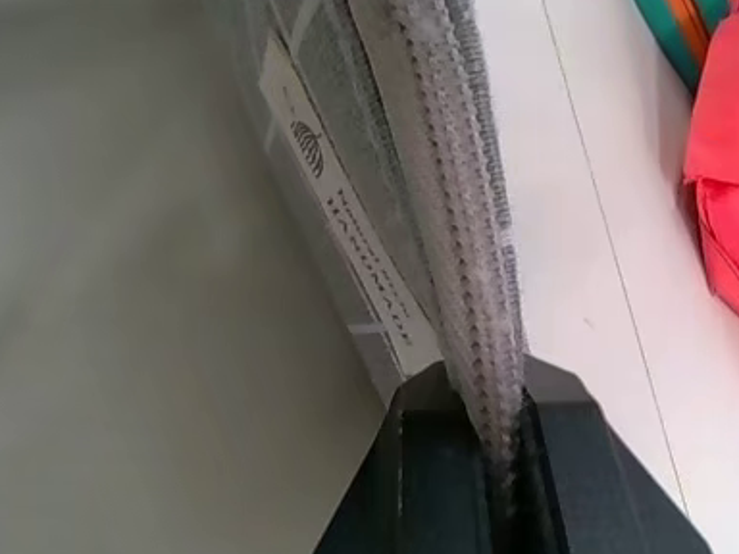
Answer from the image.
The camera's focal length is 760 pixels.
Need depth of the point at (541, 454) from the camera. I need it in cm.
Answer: Roughly 6.5 cm.
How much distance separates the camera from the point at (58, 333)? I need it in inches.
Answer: Roughly 5.2 in.
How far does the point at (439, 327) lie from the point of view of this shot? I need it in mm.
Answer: Roughly 74 mm.
